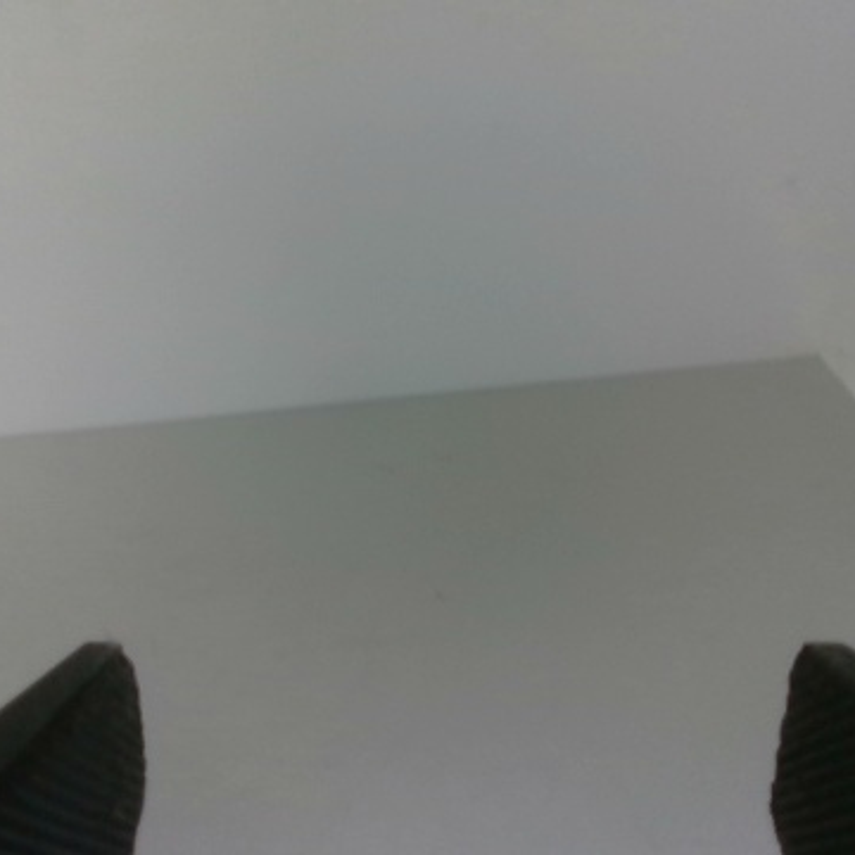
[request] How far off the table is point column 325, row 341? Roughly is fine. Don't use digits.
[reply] Three centimetres.
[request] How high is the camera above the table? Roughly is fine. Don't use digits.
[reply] Twenty-eight centimetres.
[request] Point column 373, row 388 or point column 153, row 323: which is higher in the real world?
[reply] Point column 153, row 323.
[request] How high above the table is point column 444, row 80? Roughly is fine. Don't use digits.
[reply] Eighteen centimetres.
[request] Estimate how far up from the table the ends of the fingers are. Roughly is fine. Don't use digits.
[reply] Twenty centimetres.
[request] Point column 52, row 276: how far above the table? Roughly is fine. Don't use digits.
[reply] Nine centimetres.
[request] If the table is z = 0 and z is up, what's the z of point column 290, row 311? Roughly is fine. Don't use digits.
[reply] Five centimetres.
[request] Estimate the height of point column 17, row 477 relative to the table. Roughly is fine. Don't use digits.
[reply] Zero centimetres.
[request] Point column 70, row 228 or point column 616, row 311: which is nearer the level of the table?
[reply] Point column 616, row 311.
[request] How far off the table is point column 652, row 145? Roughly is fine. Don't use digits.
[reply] Thirteen centimetres.
